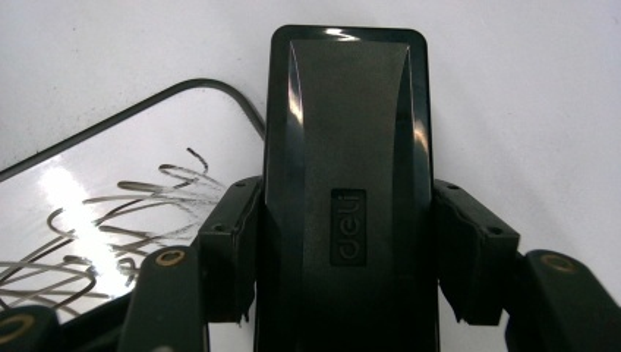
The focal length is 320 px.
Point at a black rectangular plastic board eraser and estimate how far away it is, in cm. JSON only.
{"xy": [347, 282], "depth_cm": 7.7}
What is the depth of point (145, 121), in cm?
11.8
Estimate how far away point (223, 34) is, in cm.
13.1
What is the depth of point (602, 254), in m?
0.14
